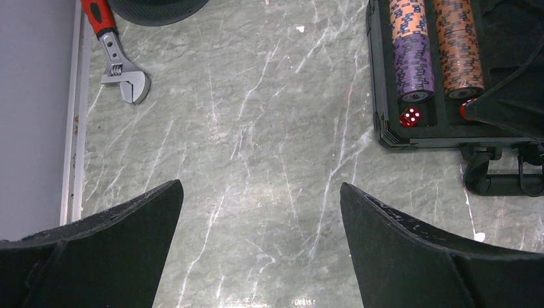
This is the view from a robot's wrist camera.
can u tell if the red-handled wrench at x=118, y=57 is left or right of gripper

left

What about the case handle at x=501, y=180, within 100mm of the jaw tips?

no

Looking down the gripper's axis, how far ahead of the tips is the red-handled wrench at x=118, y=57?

0.283m

